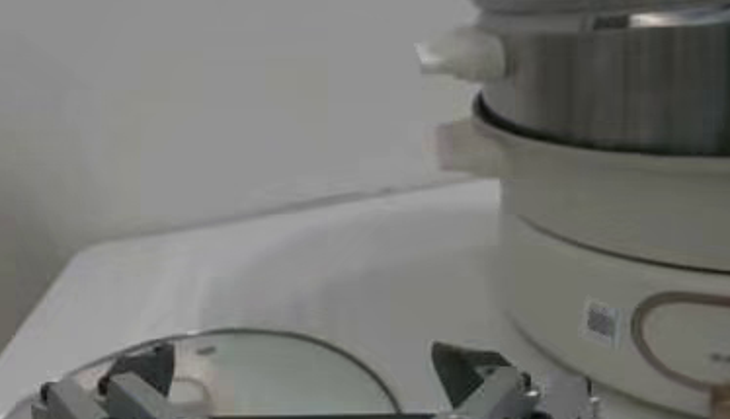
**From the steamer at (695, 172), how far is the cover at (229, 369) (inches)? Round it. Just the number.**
12

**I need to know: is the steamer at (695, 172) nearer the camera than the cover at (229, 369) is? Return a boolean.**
True

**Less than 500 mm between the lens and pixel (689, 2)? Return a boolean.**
True

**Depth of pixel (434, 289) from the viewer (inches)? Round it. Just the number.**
20

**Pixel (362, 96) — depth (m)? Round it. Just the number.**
0.69

